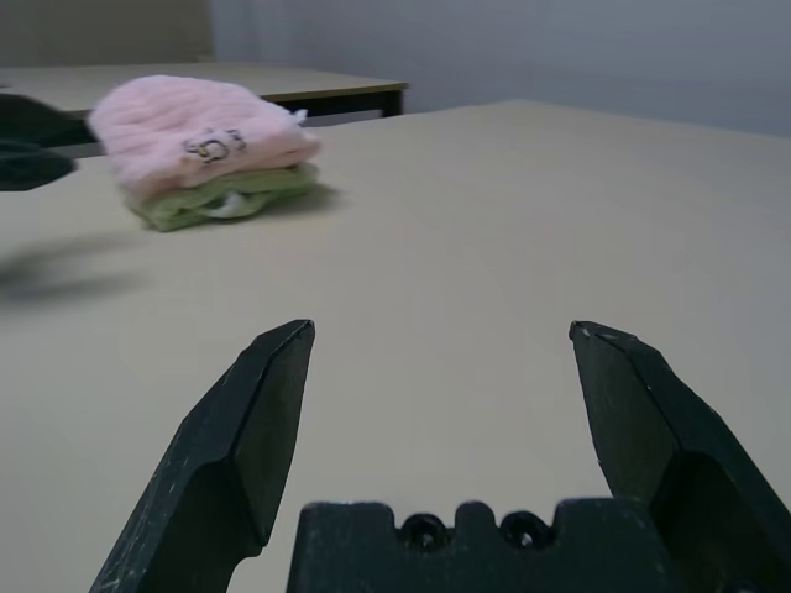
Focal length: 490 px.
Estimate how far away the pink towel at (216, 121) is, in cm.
41.9
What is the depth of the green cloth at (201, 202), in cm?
45.7
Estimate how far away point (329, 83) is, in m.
1.389
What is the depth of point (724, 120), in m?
0.908
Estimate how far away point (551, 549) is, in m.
0.060
